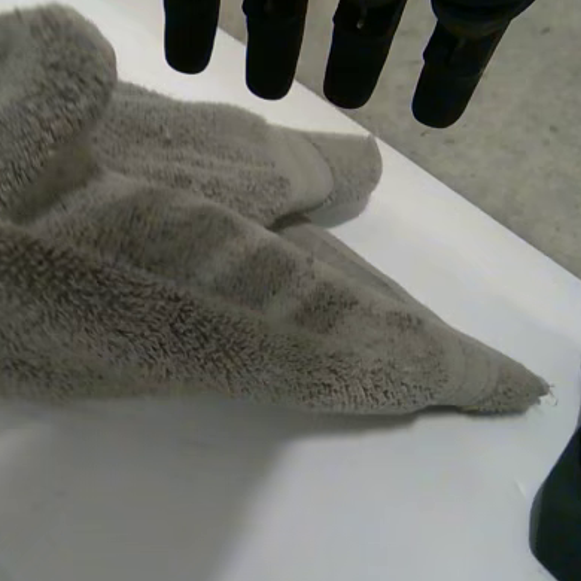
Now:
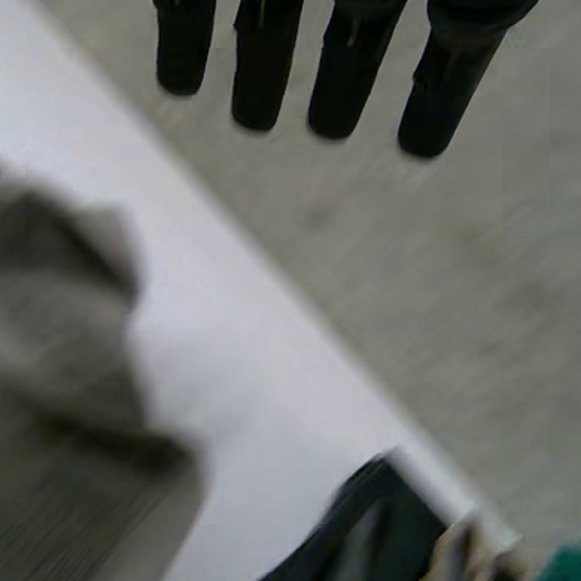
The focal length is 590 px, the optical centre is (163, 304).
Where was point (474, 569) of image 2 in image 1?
out of view
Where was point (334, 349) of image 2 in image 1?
[506, 234]
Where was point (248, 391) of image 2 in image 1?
[449, 276]
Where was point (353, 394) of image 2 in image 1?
[546, 276]
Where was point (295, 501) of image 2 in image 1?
[549, 383]
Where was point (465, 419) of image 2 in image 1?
out of view
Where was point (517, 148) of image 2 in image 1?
out of view
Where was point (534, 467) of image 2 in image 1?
out of view
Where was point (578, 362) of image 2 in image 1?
out of view
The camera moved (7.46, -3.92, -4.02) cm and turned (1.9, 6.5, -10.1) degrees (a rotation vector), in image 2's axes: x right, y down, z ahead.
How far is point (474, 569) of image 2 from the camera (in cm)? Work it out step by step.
In image 1: out of view, so can't triangulate
Depth by eye ~ 27.6 cm
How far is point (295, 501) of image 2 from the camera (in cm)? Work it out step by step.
In image 1: (549, 383)
Lens distortion: small
Without the rotation = (549, 383) rotated by (-1.9, -6.5, 10.1) degrees = (442, 455)
Disparity in x = 442 - 295 = 147 px
Pixels from centre = 442 - 163 = 279 px
Depth = (focal length * move right - pixels from centre * move ahead) / disparity = (590 * 7.46 - 279 * (-4.02)) / 147 = (4401.4 - (-1121.58)) / 147 = 5522.98 / 147 = 37.6 cm
